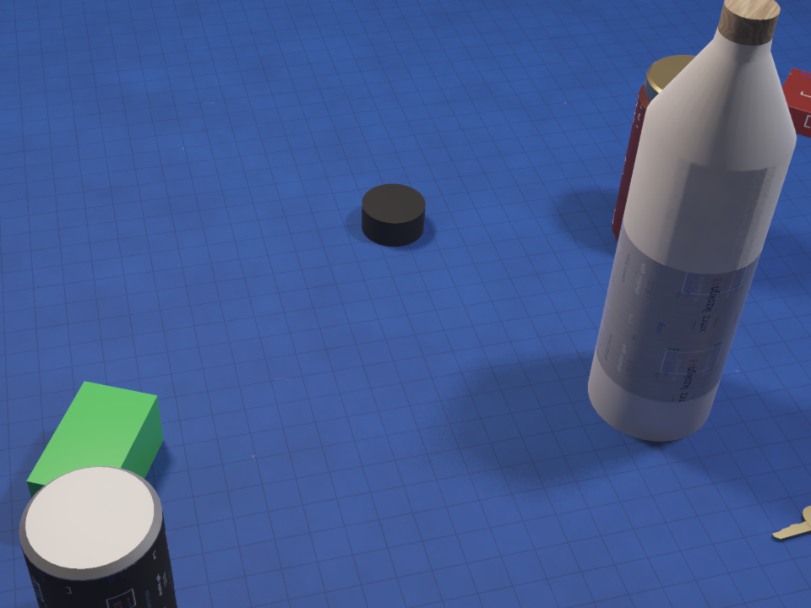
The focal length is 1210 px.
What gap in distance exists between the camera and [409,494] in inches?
31.17

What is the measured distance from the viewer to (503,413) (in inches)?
33.37

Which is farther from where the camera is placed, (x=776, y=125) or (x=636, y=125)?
(x=636, y=125)

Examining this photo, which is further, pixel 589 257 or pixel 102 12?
pixel 102 12

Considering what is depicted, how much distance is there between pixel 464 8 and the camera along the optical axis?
1260 mm

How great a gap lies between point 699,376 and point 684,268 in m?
0.098

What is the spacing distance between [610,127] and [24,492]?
24.32 inches

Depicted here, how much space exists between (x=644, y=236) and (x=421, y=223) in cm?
27.7

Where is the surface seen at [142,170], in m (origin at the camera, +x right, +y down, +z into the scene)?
(-0.226, -0.115, 1.035)

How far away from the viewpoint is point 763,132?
2.210 feet

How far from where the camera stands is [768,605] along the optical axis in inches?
29.18

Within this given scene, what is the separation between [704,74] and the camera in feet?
2.205

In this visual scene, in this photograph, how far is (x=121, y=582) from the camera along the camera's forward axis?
24.46 inches

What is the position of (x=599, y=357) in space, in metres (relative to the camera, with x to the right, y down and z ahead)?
(0.134, 0.037, 0.831)

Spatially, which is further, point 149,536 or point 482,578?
point 482,578

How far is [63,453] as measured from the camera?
2.457 ft

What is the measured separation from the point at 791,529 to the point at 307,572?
1.028ft
